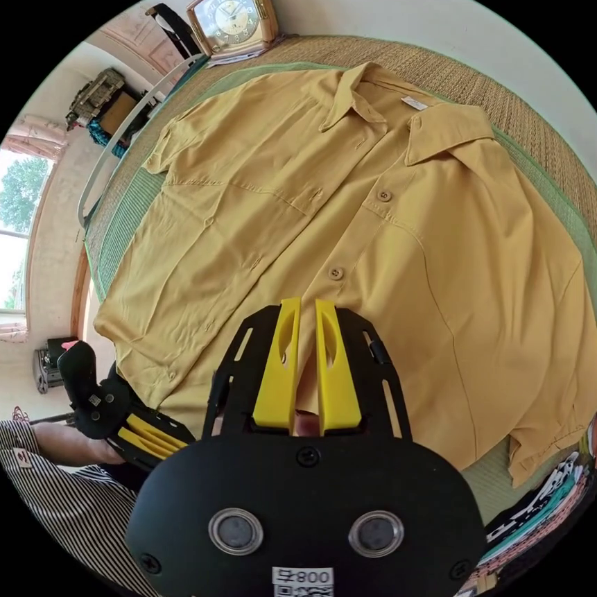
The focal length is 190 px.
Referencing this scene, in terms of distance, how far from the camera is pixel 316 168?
18.3 centimetres

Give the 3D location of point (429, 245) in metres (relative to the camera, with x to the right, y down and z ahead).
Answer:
(0.107, -0.045, 0.134)

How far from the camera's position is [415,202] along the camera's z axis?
14.1 centimetres

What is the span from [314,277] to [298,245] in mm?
35

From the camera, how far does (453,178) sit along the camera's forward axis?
0.439 feet

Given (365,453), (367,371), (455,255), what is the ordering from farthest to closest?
1. (455,255)
2. (367,371)
3. (365,453)

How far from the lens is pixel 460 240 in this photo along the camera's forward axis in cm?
13.4

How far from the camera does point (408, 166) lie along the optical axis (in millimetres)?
153

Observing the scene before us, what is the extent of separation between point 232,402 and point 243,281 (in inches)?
6.16

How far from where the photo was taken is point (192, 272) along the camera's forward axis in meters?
0.226

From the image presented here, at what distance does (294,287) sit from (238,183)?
6.07 inches

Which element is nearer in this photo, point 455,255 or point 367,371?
point 367,371

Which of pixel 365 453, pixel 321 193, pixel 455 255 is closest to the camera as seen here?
pixel 365 453

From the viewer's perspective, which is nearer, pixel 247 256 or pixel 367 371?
pixel 367 371

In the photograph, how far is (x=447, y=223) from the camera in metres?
0.134

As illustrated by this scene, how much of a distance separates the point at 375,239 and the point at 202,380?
0.804 ft

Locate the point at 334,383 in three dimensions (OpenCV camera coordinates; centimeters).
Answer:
(1.4, 3.2, 6.9)

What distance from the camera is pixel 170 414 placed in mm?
221

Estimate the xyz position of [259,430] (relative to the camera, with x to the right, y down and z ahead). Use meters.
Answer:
(-0.014, 0.044, 0.056)

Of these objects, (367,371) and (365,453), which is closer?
(365,453)

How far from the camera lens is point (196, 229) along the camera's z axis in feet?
0.760

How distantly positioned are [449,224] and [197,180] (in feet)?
1.059

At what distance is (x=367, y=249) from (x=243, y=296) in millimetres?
133
